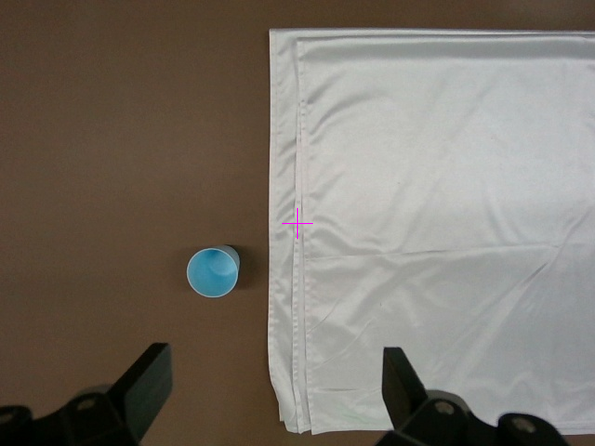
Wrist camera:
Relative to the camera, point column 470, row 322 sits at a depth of 63.9cm.
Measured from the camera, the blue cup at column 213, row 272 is 62.4cm away.
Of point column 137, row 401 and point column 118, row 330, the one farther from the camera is point column 118, row 330.
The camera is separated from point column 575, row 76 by 58.2cm.
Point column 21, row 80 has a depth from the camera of 57.7cm.
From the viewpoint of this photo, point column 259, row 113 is 58.9cm away.
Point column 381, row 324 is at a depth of 63.8cm.
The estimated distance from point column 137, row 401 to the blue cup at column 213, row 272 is 51.2cm.
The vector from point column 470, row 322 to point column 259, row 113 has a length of 51.6cm.
